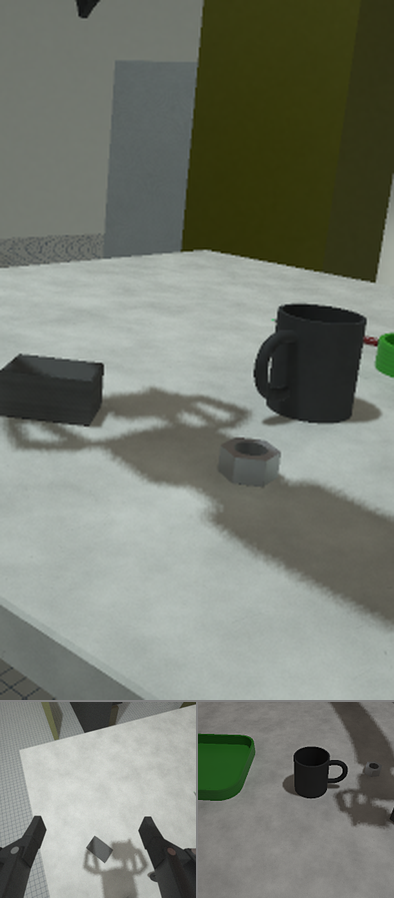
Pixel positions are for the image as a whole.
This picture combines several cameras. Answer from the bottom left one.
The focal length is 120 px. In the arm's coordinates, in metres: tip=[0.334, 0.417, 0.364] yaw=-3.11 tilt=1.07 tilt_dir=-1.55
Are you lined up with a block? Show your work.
Block: pixel (99, 849)
Going straight down, the gripper lands at: (89, 837)
Error right in the picture ~ 0.027 m
Error up in the picture ~ -0.031 m
Picture right, in the arm's axes = (cos(yaw), sin(yaw)) = (cos(-3.11), sin(-3.11)) = (-1.000, -0.032)
Picture up, in the arm's axes = (-sin(yaw), cos(yaw)) = (0.032, -1.000)
Move = error right * picture right + error up * picture up = 0.027 * (-1.000, -0.032) + (-0.031) * (0.032, -1.000) = (-0.028, 0.030) m
Target = tip + move = (0.334, 0.417) + (-0.028, 0.030) = (0.306, 0.447) m
Length of the move = sqrt((-0.028)**2 + 0.030**2) = 0.041 m
Lined up (within 0.02 m)? 0.041 >= 0.02, so no
